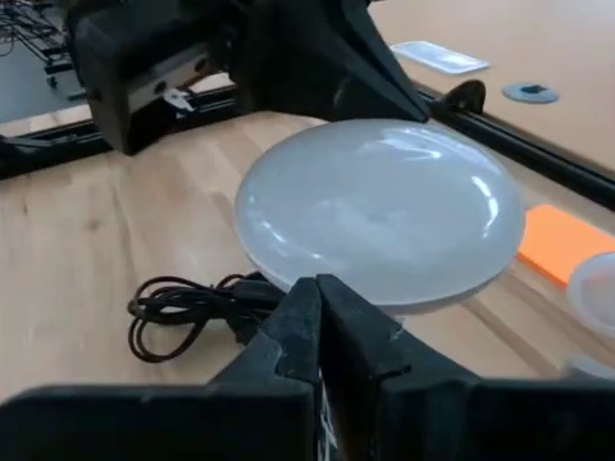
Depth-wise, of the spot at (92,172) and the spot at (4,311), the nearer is the spot at (4,311).
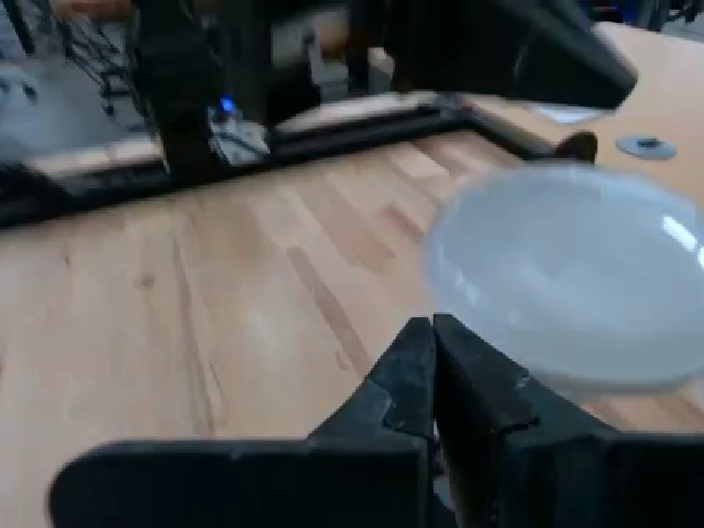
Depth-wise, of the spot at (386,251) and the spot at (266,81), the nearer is the spot at (266,81).
